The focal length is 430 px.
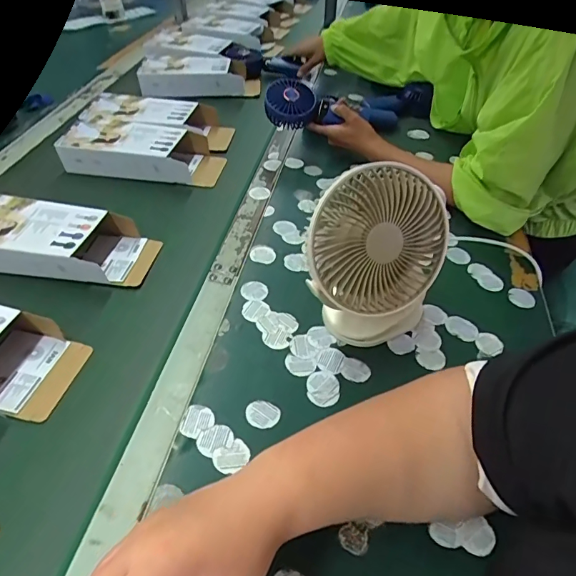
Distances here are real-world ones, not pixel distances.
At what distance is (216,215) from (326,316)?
23.7 centimetres

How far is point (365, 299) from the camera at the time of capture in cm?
44.9

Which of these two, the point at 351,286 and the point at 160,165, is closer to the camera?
the point at 351,286

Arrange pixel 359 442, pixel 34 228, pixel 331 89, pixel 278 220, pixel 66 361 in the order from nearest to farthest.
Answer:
pixel 359 442, pixel 66 361, pixel 34 228, pixel 278 220, pixel 331 89

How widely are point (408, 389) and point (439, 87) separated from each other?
1.890 ft

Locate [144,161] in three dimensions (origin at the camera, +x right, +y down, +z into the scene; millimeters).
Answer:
(-216, -189, 644)

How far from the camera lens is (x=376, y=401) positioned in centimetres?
37.0

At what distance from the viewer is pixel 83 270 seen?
19.92 inches

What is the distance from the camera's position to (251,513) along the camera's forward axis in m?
0.277

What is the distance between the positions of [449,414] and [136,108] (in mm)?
659

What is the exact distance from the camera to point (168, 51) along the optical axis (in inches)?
33.95

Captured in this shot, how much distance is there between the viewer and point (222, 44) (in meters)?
0.868

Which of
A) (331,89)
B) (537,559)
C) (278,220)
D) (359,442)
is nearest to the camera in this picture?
(537,559)

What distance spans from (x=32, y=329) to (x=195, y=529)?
0.327 m

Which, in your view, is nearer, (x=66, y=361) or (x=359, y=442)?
(x=359, y=442)

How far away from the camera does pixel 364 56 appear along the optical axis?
0.775 meters

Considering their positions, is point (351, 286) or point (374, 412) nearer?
point (374, 412)

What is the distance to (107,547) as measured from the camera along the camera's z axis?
1.123 feet

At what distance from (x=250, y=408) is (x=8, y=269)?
1.143ft

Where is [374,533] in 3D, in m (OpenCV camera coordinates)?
(0.073, 0.207, 0.363)

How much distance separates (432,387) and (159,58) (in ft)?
2.630

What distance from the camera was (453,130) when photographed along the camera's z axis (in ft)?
2.624

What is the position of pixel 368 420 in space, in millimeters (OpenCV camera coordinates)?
(64, 105, 341)
